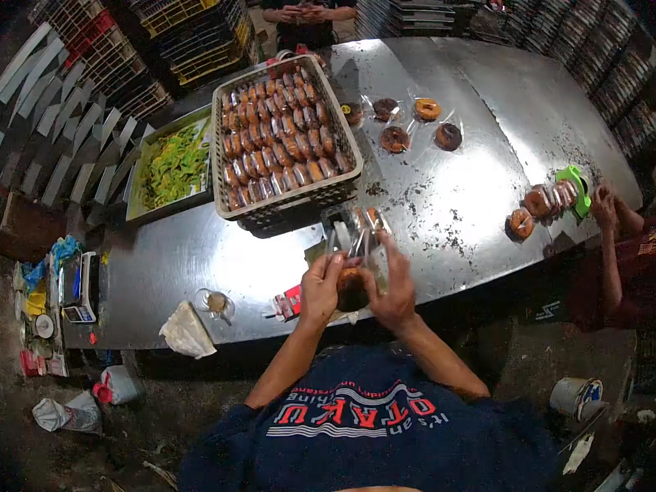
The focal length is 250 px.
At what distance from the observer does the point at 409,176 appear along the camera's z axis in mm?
727

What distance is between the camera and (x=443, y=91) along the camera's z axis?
766 millimetres

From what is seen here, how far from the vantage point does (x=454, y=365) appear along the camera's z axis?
14.69 inches

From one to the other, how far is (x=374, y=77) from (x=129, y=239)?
1.153 metres

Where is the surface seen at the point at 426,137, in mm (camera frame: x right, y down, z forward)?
(329, -364, 743)

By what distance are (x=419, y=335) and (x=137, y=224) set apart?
99.7cm

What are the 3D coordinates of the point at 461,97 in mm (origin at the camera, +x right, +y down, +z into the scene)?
(519, -577, 755)

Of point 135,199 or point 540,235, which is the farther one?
point 135,199

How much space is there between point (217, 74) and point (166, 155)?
0.680 m

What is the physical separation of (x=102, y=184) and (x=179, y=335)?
2.288 feet

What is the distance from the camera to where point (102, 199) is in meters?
0.712

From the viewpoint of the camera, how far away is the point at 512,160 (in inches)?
27.20

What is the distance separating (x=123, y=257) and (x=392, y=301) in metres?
0.992

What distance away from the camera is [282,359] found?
15.27 inches

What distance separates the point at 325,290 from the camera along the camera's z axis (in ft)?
1.290

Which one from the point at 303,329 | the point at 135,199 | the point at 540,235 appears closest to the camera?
the point at 303,329

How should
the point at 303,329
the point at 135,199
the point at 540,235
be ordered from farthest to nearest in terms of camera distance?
the point at 135,199
the point at 540,235
the point at 303,329

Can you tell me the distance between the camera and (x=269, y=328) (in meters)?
0.656

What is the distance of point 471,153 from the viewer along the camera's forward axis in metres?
0.709

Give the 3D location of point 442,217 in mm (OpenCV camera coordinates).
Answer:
(334, -84, 681)

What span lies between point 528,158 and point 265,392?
42.77 inches

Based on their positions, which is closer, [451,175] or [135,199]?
[451,175]

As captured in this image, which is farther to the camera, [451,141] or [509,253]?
[451,141]
